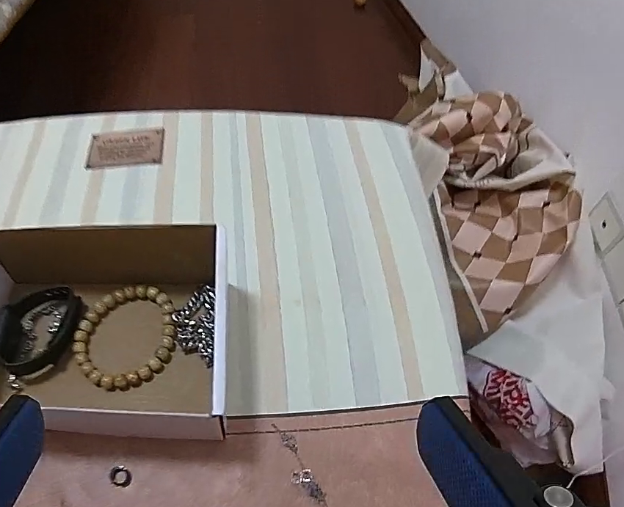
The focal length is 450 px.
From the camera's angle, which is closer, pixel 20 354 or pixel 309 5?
pixel 20 354

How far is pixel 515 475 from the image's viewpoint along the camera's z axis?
7.6 cm

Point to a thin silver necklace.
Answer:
(313, 489)

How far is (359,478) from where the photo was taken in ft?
0.869

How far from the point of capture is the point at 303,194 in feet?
1.275

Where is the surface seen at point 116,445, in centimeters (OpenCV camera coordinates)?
(-12.1, 12.4, 25.2)

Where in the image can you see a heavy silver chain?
(198,326)

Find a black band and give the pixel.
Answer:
(35, 326)

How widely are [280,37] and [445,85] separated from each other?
69.5cm

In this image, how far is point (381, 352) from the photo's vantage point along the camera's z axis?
1.038 ft

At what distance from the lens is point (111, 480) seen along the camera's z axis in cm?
23.8

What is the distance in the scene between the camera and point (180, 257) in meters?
0.295

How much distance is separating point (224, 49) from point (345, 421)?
4.218ft

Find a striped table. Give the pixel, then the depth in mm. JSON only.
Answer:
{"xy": [307, 249], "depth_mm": 356}

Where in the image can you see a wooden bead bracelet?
(127, 337)

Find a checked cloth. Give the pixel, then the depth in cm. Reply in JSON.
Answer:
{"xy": [498, 213], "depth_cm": 74.6}

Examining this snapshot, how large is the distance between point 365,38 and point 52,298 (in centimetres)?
142.7

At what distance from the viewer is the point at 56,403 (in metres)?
0.258

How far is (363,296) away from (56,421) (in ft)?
0.754

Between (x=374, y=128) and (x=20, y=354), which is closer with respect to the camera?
(x=20, y=354)

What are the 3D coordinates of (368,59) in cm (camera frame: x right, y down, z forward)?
(19.9, -61.2, 135.0)

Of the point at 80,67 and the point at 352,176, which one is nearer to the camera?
the point at 352,176

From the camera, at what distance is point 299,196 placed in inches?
15.23
